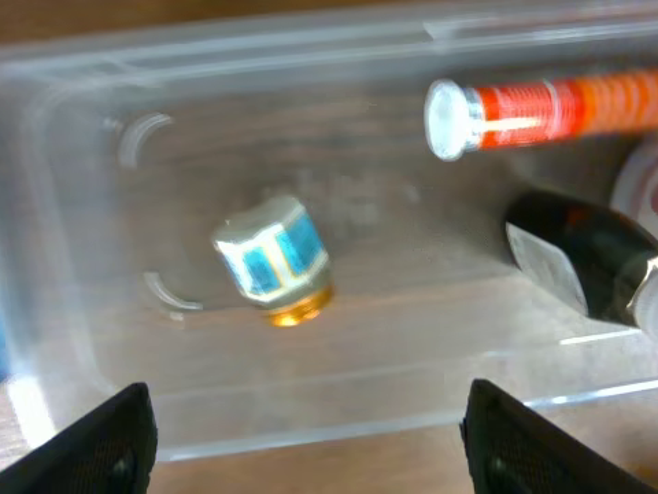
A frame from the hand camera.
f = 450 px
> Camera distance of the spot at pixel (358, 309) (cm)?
approx. 25 centimetres
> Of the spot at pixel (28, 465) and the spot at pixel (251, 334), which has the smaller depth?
the spot at pixel (28, 465)
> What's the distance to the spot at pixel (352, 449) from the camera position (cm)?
approx. 27 centimetres
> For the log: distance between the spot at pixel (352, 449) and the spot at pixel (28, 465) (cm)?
approx. 24 centimetres
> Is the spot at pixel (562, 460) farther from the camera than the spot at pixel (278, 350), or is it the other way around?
the spot at pixel (278, 350)
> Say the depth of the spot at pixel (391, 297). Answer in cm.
approx. 25 centimetres
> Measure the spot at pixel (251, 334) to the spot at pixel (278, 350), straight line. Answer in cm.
approx. 2 centimetres
